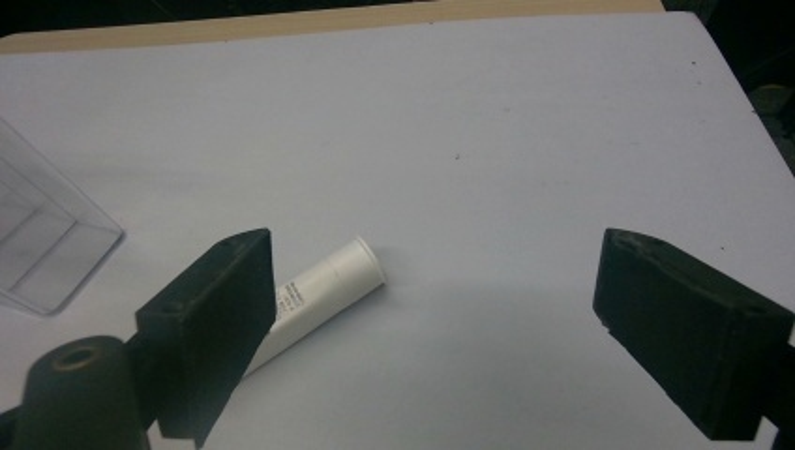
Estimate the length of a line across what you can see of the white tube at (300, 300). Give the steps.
Physical size ≈ 2.3 cm
Edge pixels: (289, 283), (318, 326)
Size in the image = √((318 - 289)² + (326 - 283)²) = 52 px
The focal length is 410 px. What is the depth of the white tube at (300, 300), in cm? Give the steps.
Depth = focal length × physical size / size in the image = 410 × 2.3 / 52 = 18.1 cm
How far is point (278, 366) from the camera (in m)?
0.178
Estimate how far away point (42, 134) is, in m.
0.343
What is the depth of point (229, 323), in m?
0.076
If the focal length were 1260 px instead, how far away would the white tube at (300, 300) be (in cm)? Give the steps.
Depth = focal length × physical size / size in the image = 1260 × 2.3 / 52 = 55.7 cm
